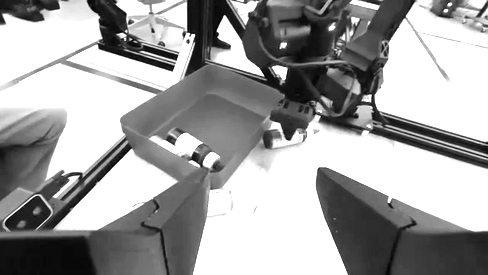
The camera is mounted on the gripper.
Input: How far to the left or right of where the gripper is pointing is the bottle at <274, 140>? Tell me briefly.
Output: Roughly 0.047 meters right for the bottle at <274, 140>.
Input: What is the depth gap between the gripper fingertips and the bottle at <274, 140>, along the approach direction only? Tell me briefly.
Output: Roughly 0.323 meters ahead of the tips.
